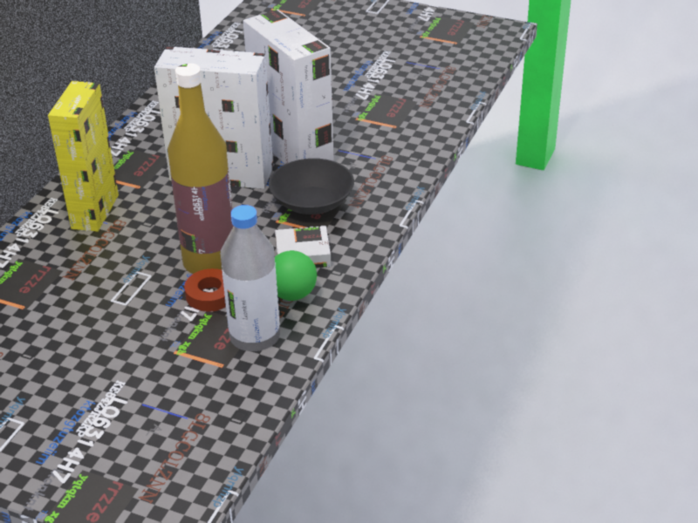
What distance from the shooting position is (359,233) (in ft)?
5.612

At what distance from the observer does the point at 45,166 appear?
2.109 meters

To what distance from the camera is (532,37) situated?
86.02 inches

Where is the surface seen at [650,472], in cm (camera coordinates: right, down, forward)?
(56.3, 39.4, 224.0)

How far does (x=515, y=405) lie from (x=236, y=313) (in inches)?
40.64

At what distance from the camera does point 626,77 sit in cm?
336.9

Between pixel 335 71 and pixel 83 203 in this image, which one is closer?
pixel 83 203

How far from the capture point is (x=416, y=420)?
2.353 meters

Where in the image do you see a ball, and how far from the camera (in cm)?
(294,275), 155.3 cm

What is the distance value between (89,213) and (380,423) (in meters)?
0.867

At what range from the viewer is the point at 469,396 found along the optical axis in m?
2.403

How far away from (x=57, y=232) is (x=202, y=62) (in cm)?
32.2

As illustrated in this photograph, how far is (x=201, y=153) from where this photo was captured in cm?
152.1

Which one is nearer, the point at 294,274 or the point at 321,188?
the point at 294,274

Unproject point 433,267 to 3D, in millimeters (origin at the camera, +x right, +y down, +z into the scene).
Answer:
(191, 13, 2724)

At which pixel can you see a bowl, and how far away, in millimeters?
[311,185], 1796 millimeters

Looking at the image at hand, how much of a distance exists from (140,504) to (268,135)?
0.658m

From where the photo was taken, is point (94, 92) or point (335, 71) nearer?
point (94, 92)

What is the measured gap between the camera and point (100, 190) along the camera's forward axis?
171.7cm
